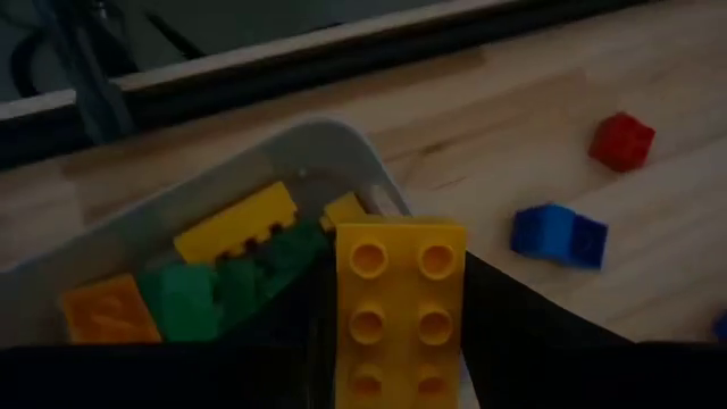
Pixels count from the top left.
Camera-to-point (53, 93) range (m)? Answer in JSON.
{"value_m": 0.22}

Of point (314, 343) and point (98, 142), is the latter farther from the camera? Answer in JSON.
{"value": true}

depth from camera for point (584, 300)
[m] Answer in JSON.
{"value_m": 0.26}

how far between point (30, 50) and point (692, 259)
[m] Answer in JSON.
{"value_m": 1.49}

